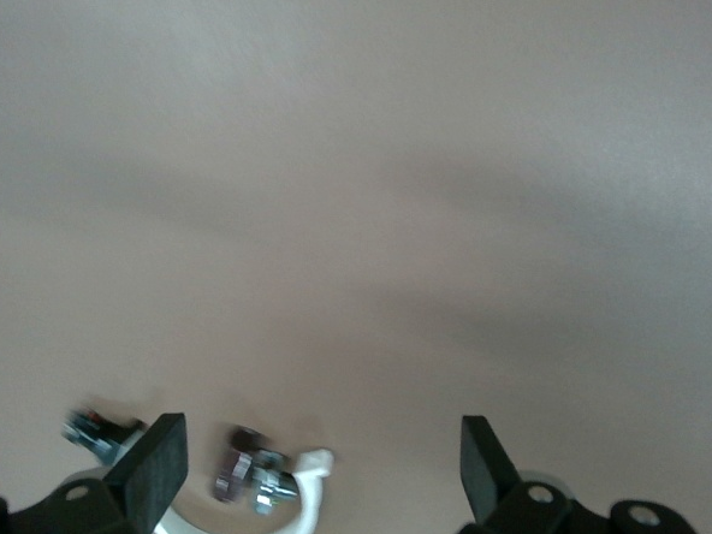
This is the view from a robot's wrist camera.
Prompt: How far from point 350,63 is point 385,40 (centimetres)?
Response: Around 2.7 centimetres.

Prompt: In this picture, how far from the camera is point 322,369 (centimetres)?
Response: The camera is 38.6 centimetres from point 322,369.

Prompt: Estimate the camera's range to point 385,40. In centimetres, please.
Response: About 30.3 centimetres from the camera.

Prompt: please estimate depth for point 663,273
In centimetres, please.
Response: 34.5 centimetres or so.

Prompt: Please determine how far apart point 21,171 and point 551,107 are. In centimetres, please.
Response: I get 38.5 centimetres.

